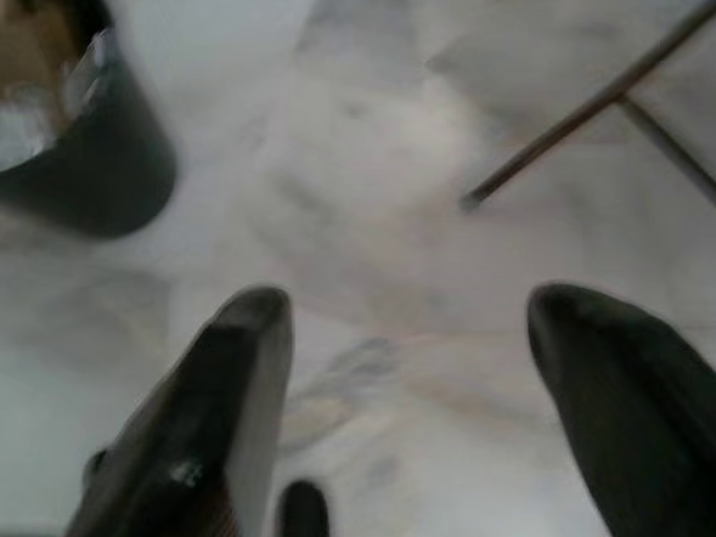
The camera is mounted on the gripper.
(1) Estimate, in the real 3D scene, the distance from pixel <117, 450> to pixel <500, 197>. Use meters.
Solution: 0.801
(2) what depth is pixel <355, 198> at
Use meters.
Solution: 0.792
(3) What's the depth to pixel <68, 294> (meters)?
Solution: 0.793
